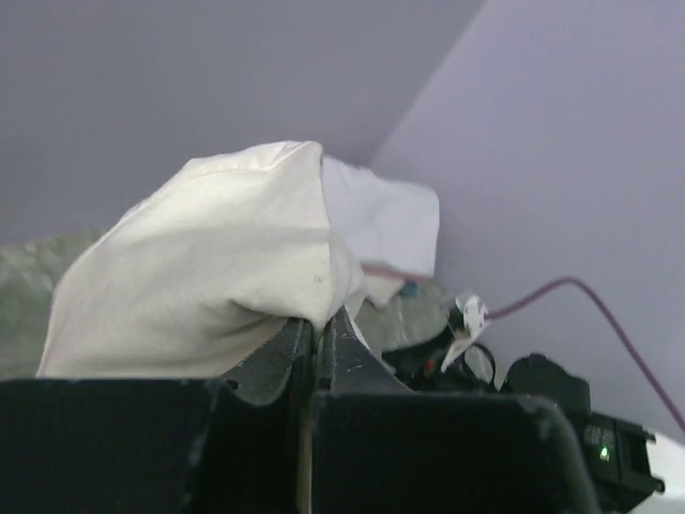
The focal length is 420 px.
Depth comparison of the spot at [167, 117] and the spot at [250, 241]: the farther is the spot at [167, 117].
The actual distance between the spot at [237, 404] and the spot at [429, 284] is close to 879mm.
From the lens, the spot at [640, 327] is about 692mm away.
